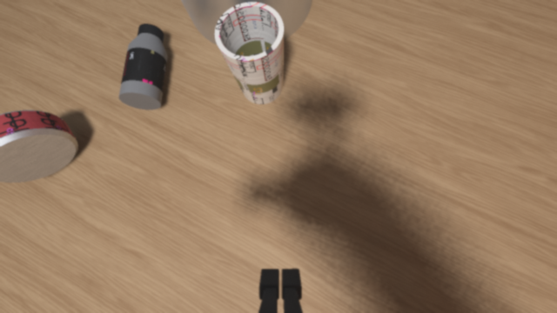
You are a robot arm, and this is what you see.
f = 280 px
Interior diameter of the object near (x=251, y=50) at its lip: 5.5 centimeters
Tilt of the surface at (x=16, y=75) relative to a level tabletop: 0°
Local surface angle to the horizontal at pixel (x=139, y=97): 90°
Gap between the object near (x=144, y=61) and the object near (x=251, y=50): 9.1 centimeters
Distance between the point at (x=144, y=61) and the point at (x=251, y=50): 12.3 centimeters
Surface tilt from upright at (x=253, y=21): 3°
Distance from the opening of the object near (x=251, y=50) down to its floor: 9.5 centimeters
